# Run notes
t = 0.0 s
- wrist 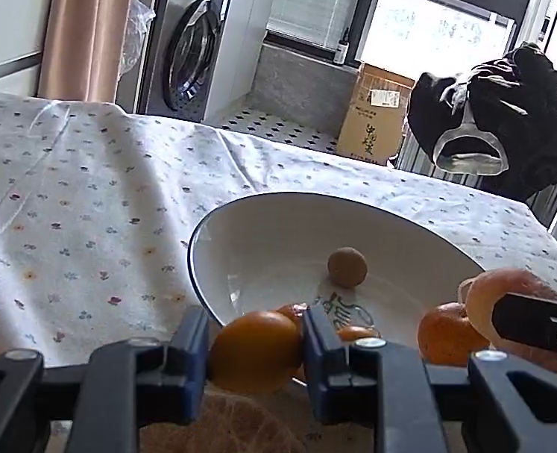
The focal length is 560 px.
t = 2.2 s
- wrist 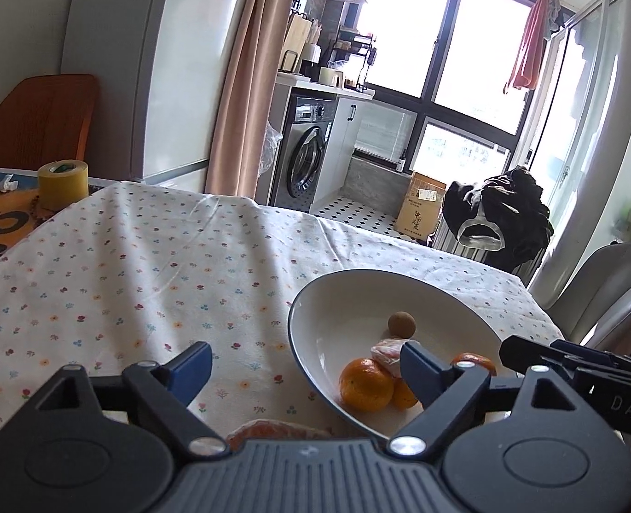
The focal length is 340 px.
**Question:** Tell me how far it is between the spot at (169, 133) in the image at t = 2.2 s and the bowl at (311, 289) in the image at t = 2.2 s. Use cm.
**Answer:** roughly 86.1 cm

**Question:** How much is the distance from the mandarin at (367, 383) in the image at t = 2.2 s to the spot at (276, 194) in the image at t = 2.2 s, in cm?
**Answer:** Approximately 161.1 cm.

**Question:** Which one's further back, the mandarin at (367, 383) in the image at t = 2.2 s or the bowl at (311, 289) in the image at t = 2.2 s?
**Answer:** The bowl is more distant.

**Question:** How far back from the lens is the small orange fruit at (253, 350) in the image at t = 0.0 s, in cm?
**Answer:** I'd say 13.0 cm.

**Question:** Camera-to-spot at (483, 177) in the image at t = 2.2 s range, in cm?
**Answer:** Roughly 251.1 cm.

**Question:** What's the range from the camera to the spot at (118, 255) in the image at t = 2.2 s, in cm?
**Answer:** The spot at (118, 255) in the image at t = 2.2 s sits about 30.9 cm away.

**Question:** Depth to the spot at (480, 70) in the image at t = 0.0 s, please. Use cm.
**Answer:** About 128.2 cm from the camera.

